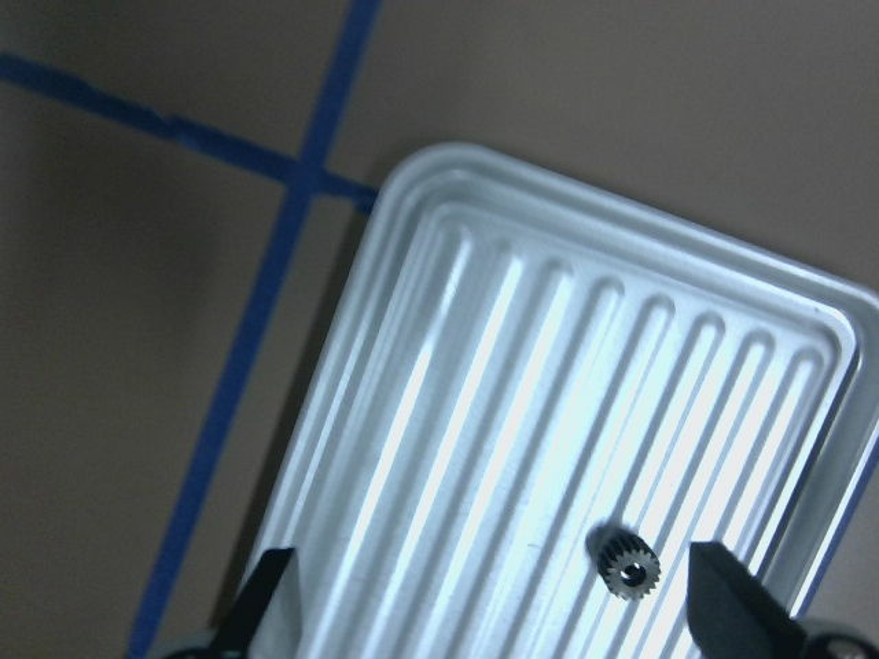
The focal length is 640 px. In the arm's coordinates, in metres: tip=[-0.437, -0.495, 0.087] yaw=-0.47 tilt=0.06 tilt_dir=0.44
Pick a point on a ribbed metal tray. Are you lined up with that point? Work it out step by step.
Ribbed metal tray: pixel (556, 360)
Where the gripper would land: (466, 466)
Gap right in the image ≈ 0.035 m
Gap up in the image ≈ 0.040 m
Image right, in the arm's axes = (cos(yaw), sin(yaw)) = (cos(-0.47), sin(-0.47)) = (0.892, -0.453)
Image up, in the arm's axes = (-sin(yaw), cos(yaw)) = (0.453, 0.892)
Move = gap right × image right + gap up × image up = 0.035 × (0.892, -0.453) + 0.040 × (0.453, 0.892) = (0.049, 0.020) m
Goal = tip + move = (-0.437, -0.495) + (0.049, 0.020) = (-0.388, -0.475) m
Distance to move = √(0.049² + 0.020²) = 0.053 m
Lined up (within 0.02 m)? 0.053 ≥ 0.02, so no
